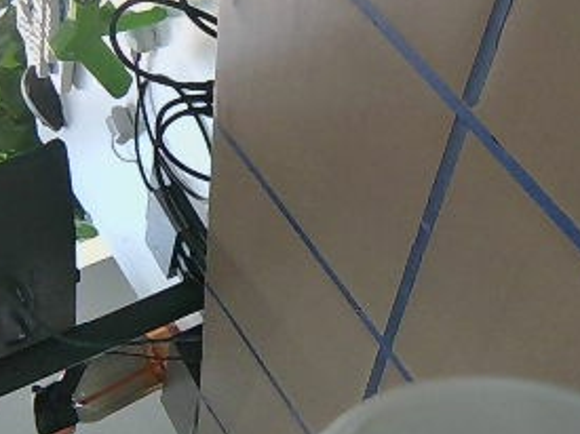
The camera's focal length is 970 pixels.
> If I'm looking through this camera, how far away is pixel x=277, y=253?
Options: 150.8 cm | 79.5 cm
79.5 cm
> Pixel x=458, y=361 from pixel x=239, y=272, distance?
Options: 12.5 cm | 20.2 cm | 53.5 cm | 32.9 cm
32.9 cm
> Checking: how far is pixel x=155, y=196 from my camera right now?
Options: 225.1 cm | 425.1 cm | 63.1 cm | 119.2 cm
119.2 cm
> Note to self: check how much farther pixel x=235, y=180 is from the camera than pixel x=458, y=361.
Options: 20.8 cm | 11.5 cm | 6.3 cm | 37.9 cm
20.8 cm
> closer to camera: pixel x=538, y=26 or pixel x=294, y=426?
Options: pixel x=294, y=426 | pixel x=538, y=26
pixel x=538, y=26
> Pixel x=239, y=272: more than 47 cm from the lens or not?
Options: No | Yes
Yes
